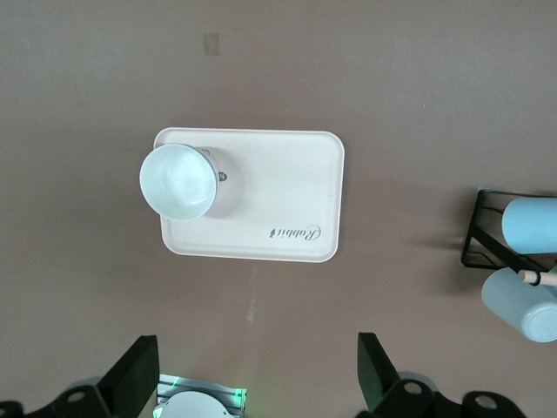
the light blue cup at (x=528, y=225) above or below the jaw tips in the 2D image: Above.
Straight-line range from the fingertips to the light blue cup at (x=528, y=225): 41 centimeters.
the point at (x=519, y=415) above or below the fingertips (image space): Below.
